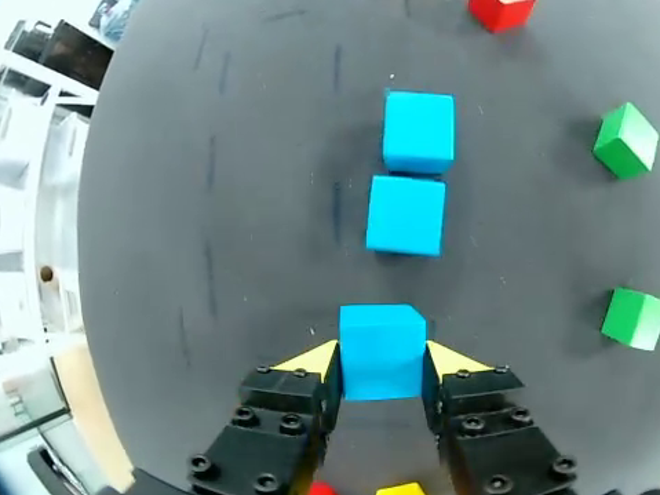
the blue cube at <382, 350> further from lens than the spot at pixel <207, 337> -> no
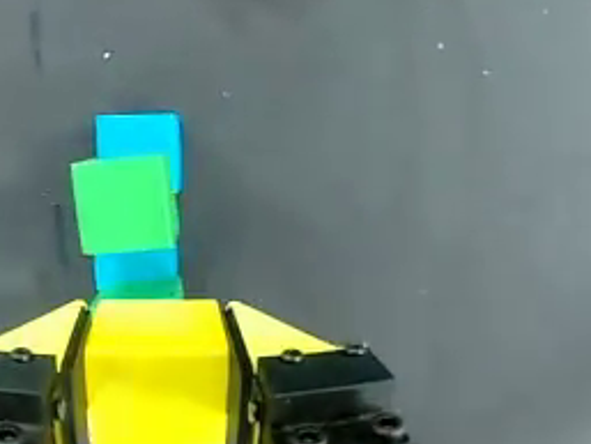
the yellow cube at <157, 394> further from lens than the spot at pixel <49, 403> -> yes
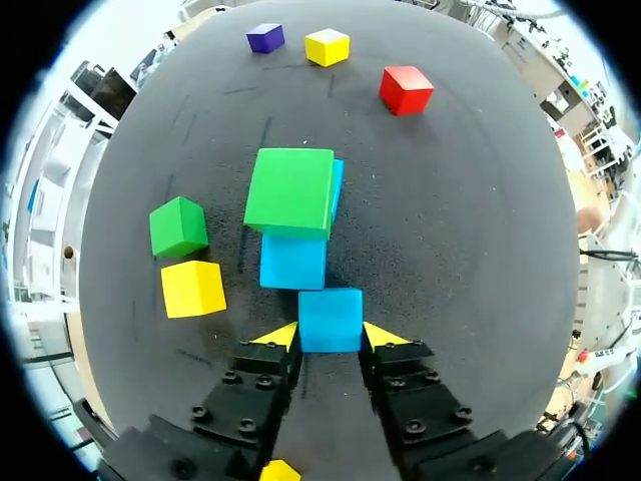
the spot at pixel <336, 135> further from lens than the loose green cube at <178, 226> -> yes
